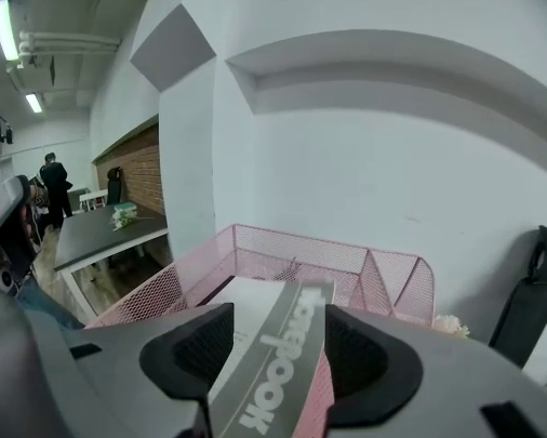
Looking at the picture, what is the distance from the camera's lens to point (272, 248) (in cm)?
27.6

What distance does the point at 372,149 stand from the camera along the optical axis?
1.363ft

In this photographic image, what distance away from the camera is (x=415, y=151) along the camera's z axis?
354 millimetres

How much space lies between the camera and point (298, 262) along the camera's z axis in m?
0.267

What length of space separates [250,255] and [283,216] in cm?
35.0

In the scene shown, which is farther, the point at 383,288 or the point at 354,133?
the point at 354,133

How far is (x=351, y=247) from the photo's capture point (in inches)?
9.17

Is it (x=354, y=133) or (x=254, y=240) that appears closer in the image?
(x=254, y=240)

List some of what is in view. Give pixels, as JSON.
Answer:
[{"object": "notebook", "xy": [253, 308]}]

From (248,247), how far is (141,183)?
1660 millimetres

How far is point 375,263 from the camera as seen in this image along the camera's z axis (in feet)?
0.617

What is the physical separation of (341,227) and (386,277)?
304 millimetres

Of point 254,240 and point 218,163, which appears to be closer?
point 254,240

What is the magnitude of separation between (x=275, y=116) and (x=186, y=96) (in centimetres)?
33.1

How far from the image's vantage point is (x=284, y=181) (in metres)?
0.585

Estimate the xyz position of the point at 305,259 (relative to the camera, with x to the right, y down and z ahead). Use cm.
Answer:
(5.3, 6.6, 26.2)

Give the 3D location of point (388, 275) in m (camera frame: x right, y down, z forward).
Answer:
(0.193, 0.093, 0.231)

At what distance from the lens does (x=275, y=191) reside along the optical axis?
61.6cm
